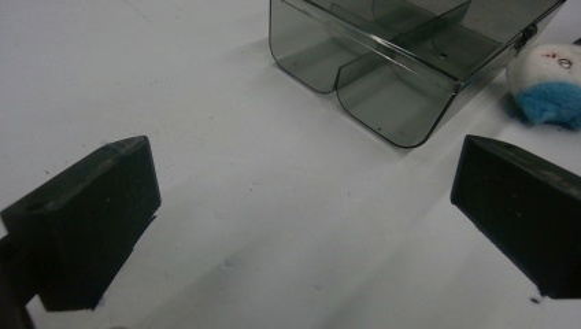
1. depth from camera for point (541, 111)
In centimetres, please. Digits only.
18.4
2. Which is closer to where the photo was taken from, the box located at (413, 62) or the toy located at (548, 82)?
box
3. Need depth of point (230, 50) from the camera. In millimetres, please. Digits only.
213
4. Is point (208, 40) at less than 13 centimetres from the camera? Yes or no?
no
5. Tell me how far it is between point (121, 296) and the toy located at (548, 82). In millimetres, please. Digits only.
254
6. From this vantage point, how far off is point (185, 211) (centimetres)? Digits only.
12.7
